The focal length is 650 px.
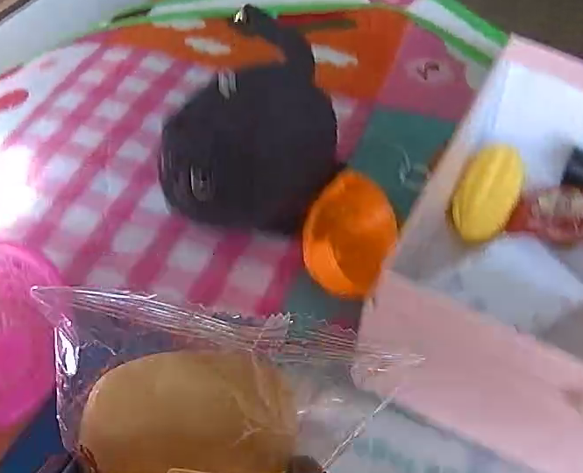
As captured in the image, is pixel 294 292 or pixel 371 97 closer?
pixel 294 292

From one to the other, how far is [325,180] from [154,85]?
143mm

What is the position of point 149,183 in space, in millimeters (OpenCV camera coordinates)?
(-74, -28, 337)

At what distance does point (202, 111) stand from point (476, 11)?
1515 mm

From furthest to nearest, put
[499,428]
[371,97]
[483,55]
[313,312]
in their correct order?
1. [483,55]
2. [371,97]
3. [313,312]
4. [499,428]

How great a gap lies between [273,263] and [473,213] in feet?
0.318

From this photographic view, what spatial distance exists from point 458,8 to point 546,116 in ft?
0.557

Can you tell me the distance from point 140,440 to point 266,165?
208 millimetres

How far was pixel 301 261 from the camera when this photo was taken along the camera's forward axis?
1.001 ft

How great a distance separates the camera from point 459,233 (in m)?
0.300

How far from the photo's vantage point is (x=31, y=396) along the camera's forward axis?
251 millimetres

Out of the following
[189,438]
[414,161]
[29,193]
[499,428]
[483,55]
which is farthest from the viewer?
[483,55]

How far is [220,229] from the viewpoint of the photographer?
317 millimetres

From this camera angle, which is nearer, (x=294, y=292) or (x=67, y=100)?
(x=294, y=292)

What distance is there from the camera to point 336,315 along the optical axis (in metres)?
0.285

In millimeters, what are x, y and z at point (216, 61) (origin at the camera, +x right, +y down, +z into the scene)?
(-47, -116, 419)

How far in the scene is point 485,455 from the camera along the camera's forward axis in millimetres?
241

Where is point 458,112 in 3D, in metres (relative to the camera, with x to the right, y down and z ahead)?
(0.104, -0.077, 0.390)

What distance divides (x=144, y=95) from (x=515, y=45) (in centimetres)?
21.8

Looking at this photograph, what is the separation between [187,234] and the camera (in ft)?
1.030

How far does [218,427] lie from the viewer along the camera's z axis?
10.5cm

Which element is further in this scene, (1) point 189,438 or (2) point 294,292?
(2) point 294,292

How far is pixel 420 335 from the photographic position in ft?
0.718
